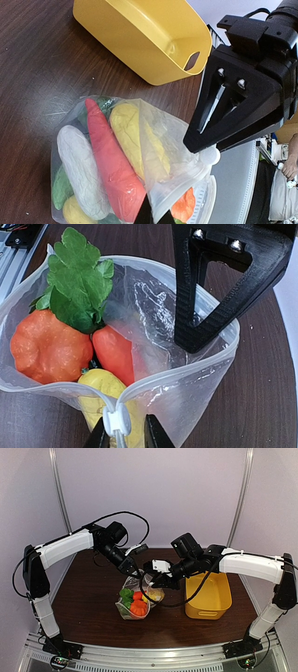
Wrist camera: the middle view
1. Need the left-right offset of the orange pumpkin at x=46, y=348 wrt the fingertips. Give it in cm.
Roughly 6.9 cm to the left for the orange pumpkin at x=46, y=348.
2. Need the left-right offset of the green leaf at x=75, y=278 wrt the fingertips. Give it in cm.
Roughly 3.9 cm to the left for the green leaf at x=75, y=278.
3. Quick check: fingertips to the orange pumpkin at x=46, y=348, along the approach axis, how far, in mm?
I'd say 68 mm.
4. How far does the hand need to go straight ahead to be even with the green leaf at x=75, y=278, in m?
Something like 0.077 m.
